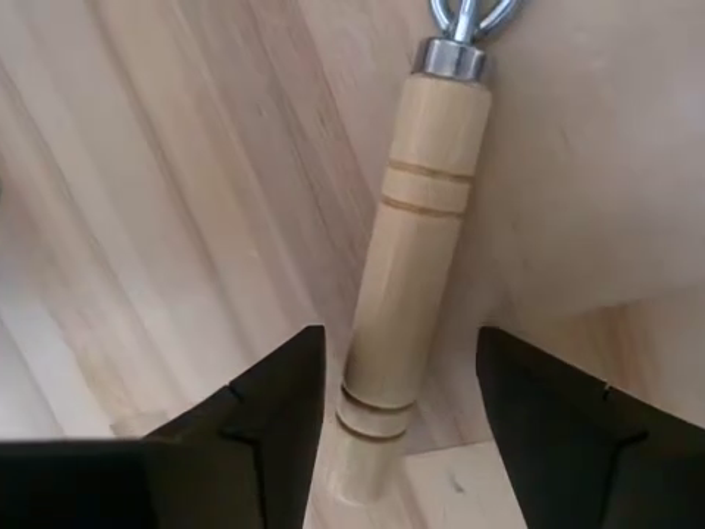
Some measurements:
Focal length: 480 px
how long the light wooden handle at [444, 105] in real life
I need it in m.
Roughly 0.092m

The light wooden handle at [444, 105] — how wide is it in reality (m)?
Roughly 0.016m

